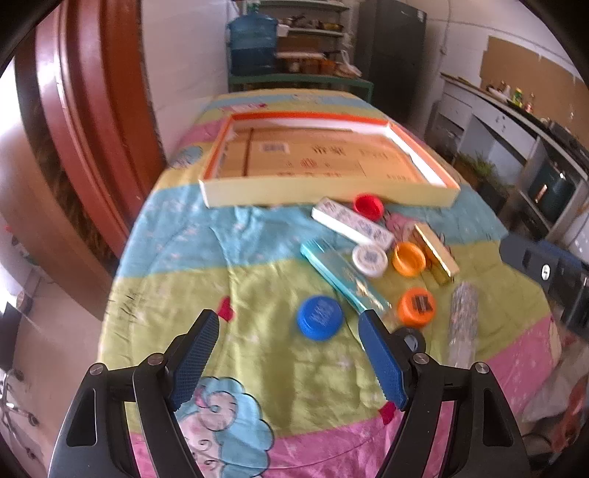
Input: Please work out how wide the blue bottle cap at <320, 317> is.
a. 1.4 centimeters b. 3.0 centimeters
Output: b
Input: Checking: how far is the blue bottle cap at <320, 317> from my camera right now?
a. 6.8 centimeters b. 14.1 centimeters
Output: b
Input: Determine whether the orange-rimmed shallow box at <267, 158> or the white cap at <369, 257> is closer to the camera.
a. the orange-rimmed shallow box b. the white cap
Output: b
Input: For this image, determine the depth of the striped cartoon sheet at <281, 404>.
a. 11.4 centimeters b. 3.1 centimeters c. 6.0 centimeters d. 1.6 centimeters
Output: a
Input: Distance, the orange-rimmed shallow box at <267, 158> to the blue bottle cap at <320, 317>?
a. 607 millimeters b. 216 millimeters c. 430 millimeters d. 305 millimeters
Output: b
